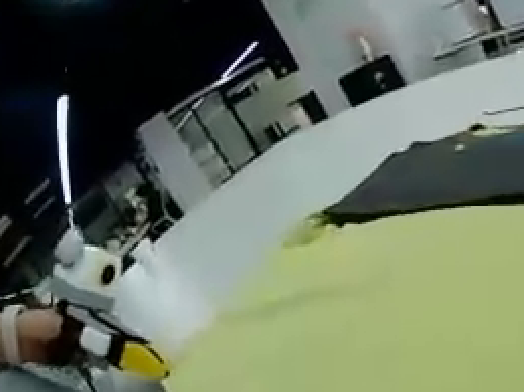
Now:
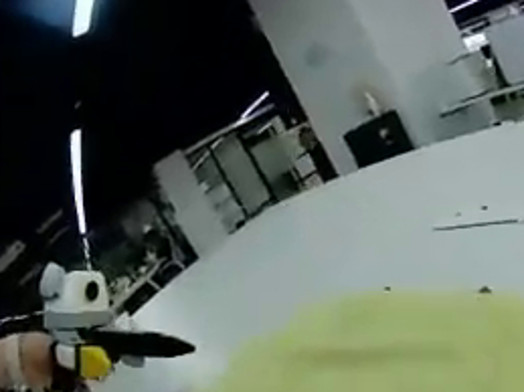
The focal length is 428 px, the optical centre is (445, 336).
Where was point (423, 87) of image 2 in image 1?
[417, 32]
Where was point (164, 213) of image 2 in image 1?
[149, 175]
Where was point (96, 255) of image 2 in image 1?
[82, 224]
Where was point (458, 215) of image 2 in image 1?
[495, 107]
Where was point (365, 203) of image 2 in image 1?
[389, 118]
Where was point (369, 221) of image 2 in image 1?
[402, 126]
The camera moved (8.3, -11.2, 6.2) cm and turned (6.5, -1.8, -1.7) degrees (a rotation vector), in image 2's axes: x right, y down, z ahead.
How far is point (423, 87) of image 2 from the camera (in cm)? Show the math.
Same point in image 1: (417, 32)
Lens distortion: too large to triangulate
Depth ≈ 261.5 cm
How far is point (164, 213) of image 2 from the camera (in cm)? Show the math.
Same point in image 1: (149, 175)
Lens distortion: too large to triangulate
Depth ≈ 472.6 cm
